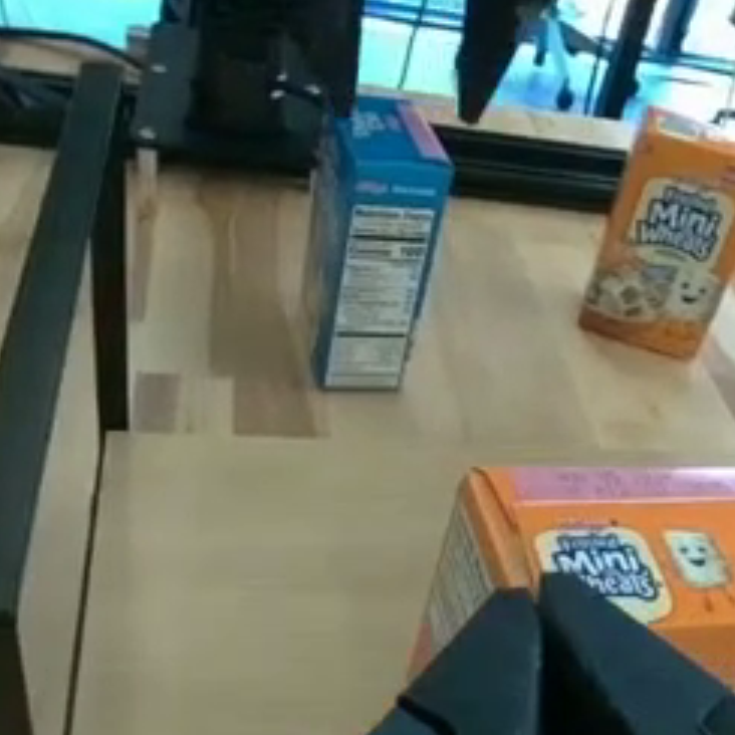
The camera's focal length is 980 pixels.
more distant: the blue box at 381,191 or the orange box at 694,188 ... the orange box
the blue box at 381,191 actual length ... 0.135 meters
